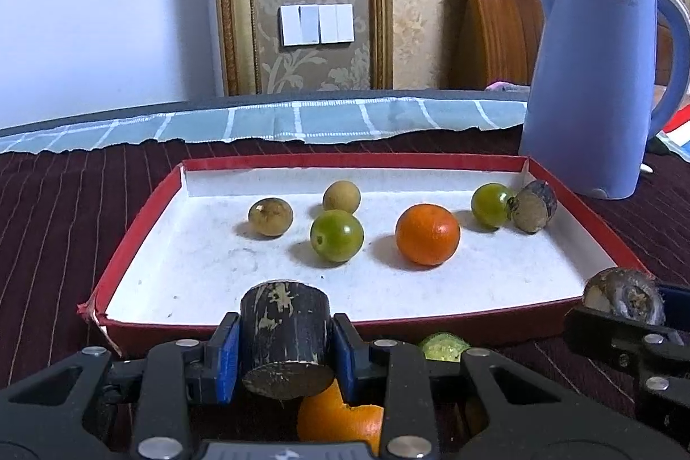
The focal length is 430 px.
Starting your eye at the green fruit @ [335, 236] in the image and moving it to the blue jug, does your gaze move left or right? Right.
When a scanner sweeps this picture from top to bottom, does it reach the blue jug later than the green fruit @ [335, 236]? No.
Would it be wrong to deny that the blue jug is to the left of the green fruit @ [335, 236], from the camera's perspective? No.
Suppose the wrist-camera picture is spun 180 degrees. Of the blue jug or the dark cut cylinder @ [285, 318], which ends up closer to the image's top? The dark cut cylinder.
